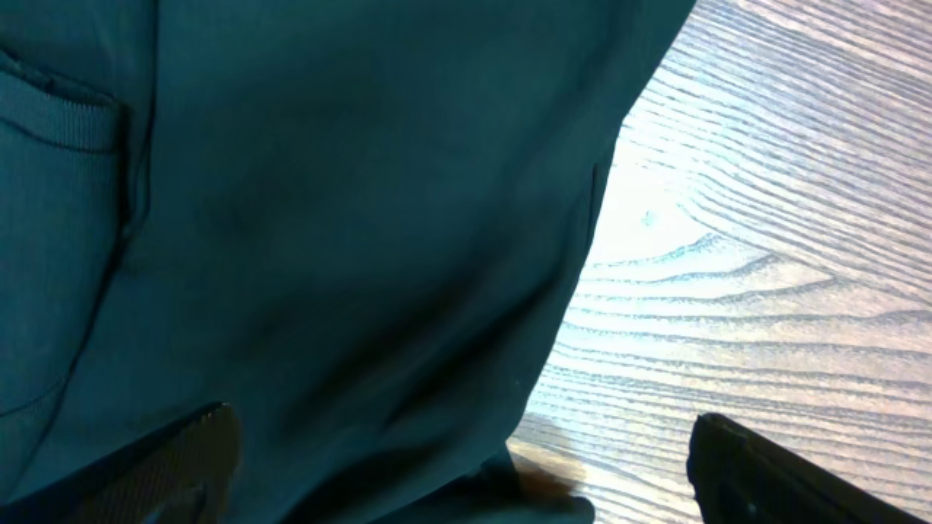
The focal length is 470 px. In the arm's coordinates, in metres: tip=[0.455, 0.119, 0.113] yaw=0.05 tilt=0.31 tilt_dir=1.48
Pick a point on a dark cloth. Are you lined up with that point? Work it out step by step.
Dark cloth: pixel (299, 213)
Spot straight below the gripper: (453, 302)
Gap right in the picture ≈ -0.064 m
Gap up in the picture ≈ 0.038 m
Picture right, in the arm's axes = (cos(yaw), sin(yaw)) = (cos(0.05), sin(0.05)) = (0.999, 0.050)
Picture up, in the arm's axes = (-sin(yaw), cos(yaw)) = (-0.050, 0.999)
Move = gap right × picture right + gap up × picture up = -0.064 × (0.999, 0.050) + 0.038 × (-0.050, 0.999) = (-0.066, 0.035) m
Goal = tip + move = (0.455, 0.119) + (-0.066, 0.035) = (0.389, 0.154) m
Length of the move = √((-0.066)² + 0.035²) = 0.075 m
Lined up (within 0.02 m)? 0.075 ≥ 0.02, so no
